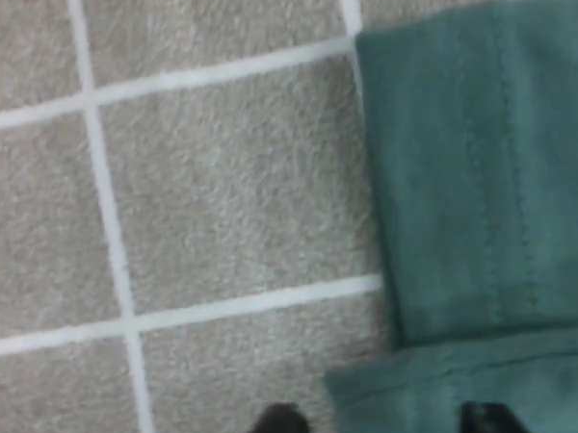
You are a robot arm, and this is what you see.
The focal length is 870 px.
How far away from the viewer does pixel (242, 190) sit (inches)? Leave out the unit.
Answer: 6.2
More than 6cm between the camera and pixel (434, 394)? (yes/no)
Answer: yes
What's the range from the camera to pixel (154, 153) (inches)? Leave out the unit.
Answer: 6.4
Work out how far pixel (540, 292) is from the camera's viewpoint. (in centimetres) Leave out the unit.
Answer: 14.1
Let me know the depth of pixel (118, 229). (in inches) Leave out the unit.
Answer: 6.5
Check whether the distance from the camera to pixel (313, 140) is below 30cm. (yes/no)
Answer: yes
